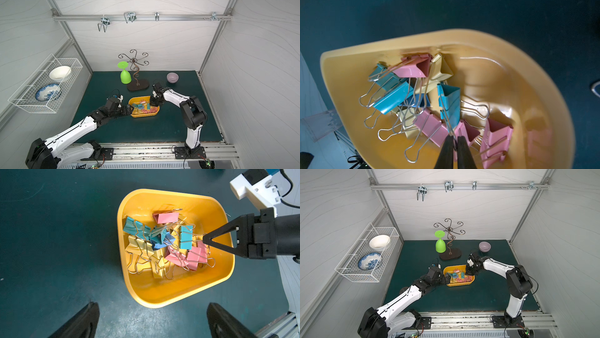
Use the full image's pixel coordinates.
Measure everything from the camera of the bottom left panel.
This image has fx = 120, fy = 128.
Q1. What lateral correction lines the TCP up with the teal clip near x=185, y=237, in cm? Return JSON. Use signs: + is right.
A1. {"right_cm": 7.1}

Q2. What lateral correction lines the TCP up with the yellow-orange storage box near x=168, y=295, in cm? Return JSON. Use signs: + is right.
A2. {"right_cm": 2.4}

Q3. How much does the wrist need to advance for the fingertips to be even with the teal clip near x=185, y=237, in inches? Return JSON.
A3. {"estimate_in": 6.8}

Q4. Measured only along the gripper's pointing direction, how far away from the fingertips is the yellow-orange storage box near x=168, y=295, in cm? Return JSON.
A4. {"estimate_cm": 6.4}

